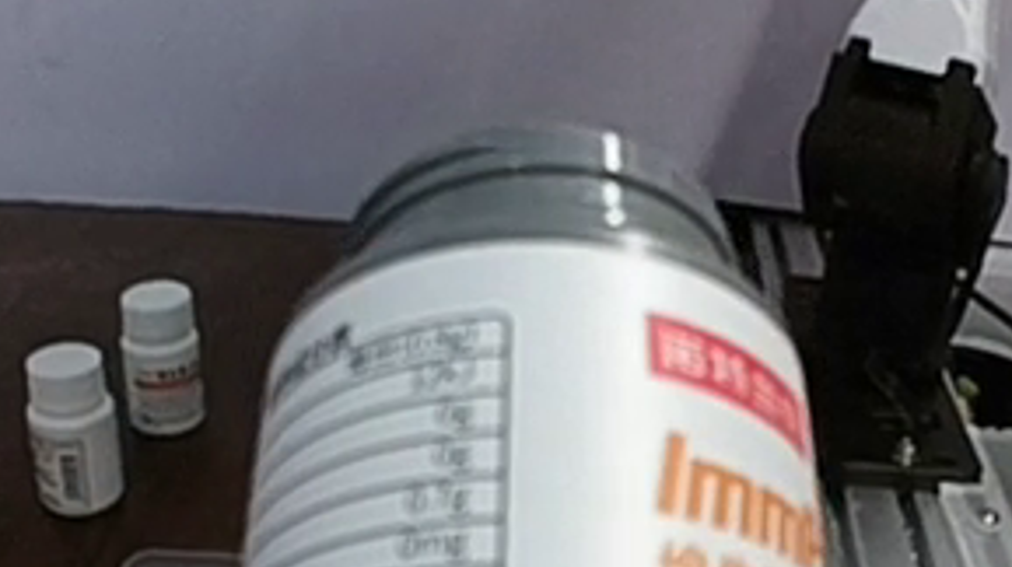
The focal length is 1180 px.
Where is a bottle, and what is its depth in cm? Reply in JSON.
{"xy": [68, 421], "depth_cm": 40.6}
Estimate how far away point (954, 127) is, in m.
0.442
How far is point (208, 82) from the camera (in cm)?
74.5
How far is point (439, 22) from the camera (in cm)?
71.0
